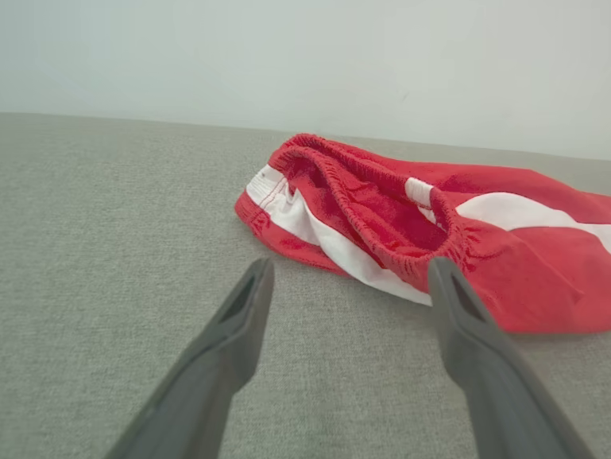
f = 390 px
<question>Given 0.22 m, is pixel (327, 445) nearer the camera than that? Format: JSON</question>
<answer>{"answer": true}</answer>
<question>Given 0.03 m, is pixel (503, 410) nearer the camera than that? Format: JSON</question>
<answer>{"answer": false}</answer>
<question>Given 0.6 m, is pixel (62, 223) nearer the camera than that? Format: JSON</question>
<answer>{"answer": true}</answer>
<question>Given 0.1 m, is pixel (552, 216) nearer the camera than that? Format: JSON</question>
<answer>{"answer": false}</answer>
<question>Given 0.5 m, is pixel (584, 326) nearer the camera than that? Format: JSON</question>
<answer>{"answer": true}</answer>
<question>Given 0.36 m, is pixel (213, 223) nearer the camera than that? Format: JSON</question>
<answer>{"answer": true}</answer>
